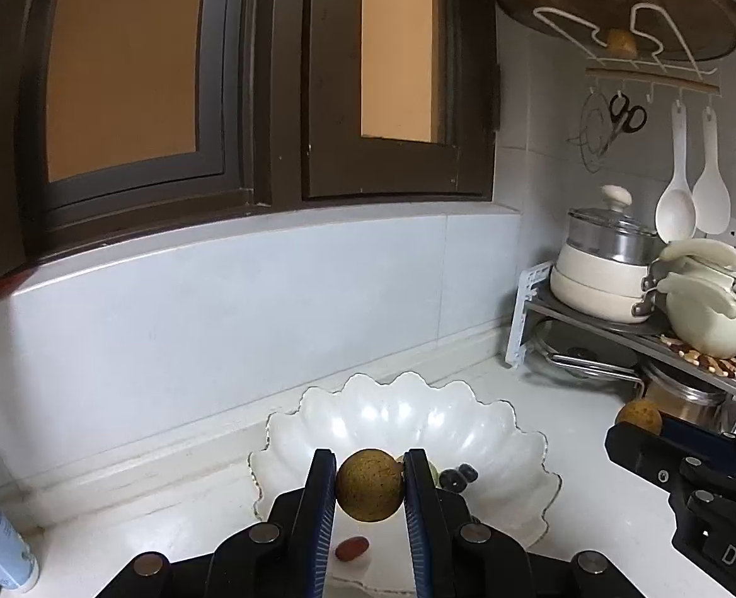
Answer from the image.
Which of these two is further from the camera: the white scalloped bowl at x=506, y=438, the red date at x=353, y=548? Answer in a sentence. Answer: The more distant is the white scalloped bowl.
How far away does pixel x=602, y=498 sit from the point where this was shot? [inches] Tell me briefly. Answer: 13.1 inches.
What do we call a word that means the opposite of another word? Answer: It is called an antonym.
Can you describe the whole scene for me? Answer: A black gripper holds a round, brownish-yellow object above a white dish with a wavy rim on a pale counter. Behind it are a light tiled wall and dark-framed windows. On the right, cream-coloured pots sit on a shelf, with white spoons and scissors hanging above.
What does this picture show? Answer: It shows a gripper holding a round object over a wavy-edged dish on a kitchen counter.
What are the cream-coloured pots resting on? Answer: They are resting on a dark shelf with white legs.
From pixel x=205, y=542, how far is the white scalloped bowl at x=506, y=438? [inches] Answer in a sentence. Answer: It's about 12.8 inches.
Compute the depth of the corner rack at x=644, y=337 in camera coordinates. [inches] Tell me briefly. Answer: Looks like 17.4 inches.
